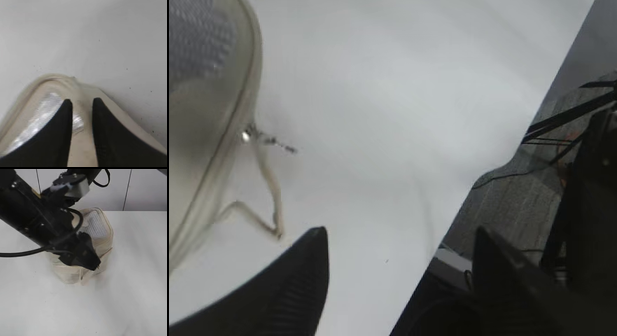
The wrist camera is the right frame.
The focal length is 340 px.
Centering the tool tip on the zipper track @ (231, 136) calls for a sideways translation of 7.5 centimetres left.
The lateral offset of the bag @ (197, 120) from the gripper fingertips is 8.7 centimetres left.
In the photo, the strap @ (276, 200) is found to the left of the gripper.
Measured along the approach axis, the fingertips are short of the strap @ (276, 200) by 15.5 centimetres.
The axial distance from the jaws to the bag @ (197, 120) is 4.5 centimetres.
